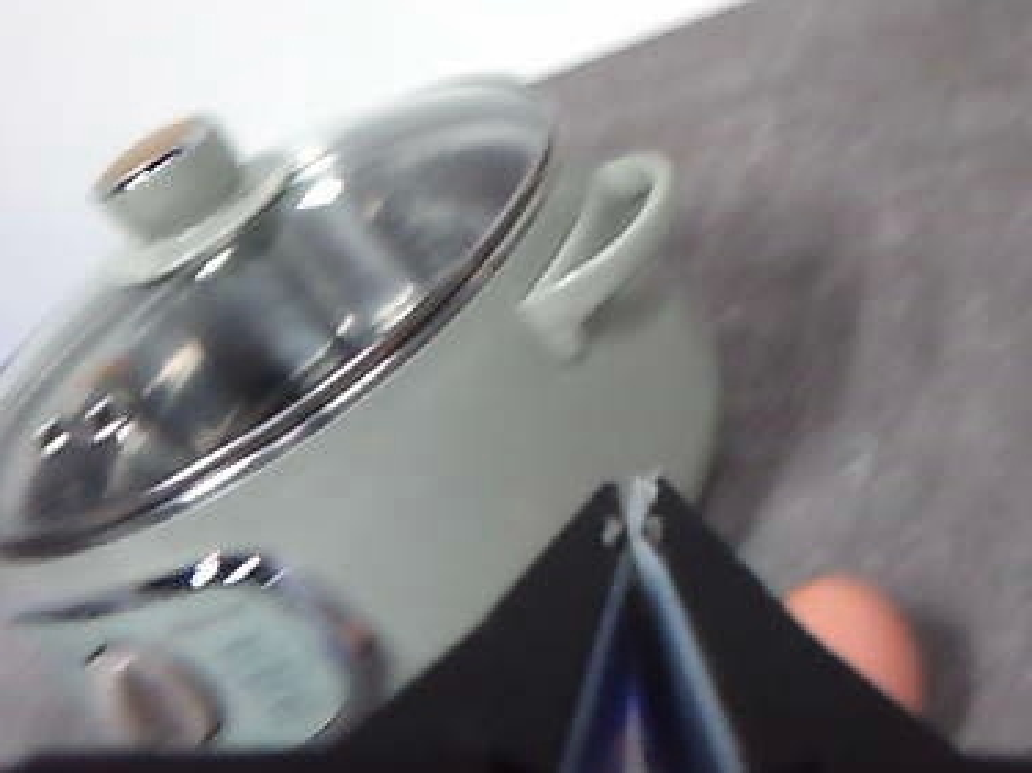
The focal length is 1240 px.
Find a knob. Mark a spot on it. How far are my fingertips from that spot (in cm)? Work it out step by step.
Where the fingertips would meet: at (634, 512), depth ≈ 13.4 cm
Knob: at (152, 697), depth ≈ 34.2 cm
Ahead = object depth − fingertip depth = 34.2 − 13.4 = 20.8 cm
Right of the fingertips ≈ -13.2 cm
Down from the fingertips ≈ 9.0 cm
Distance = √(ahead² + right² + down²) = √(20.8² + (-13.2)² + 9.0²) = 26.2 cm
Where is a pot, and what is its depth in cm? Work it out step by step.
Location: (367, 347)
Opposite edges: (5, 596), (656, 154)
Apparent span = √((656 − 5)² + (596 − 154)²) = 787 px
True span ≈ 22.9 cm
Depth = focal length × true span ÷ apparent span = 1240 × 22.9 ÷ 787 = 36.1 cm
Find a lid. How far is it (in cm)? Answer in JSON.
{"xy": [273, 276], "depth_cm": 42.0}
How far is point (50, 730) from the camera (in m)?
0.53
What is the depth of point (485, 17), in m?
0.90
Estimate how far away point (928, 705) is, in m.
0.33
